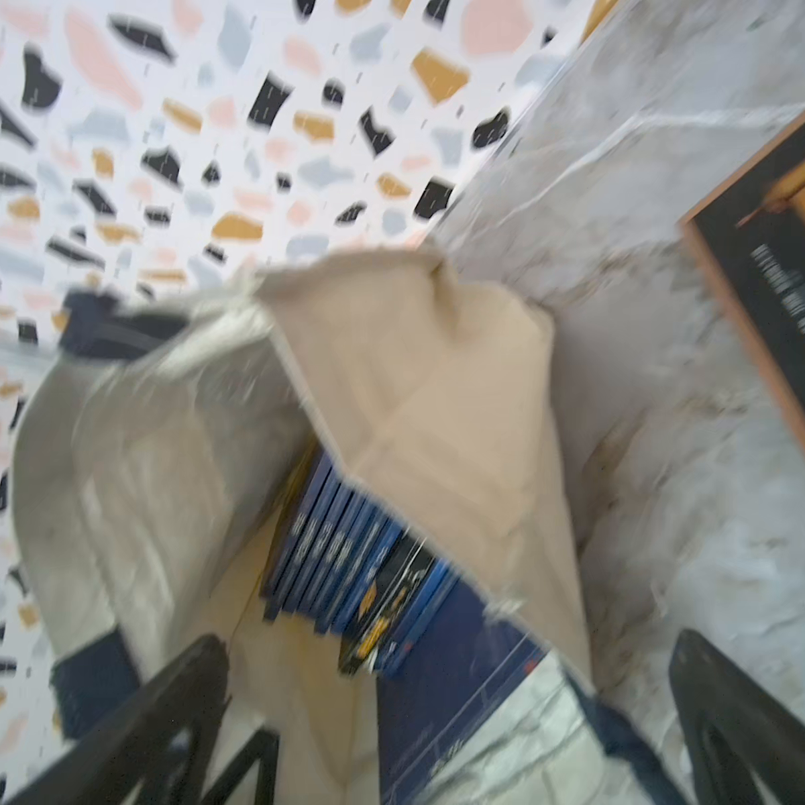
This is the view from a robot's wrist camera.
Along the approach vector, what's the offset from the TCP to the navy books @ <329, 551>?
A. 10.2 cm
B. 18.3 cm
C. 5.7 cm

B

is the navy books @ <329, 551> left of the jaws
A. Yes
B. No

A

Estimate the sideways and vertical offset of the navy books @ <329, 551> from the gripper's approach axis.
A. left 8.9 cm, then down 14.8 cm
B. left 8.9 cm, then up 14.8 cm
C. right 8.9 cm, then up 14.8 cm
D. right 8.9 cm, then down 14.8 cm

A

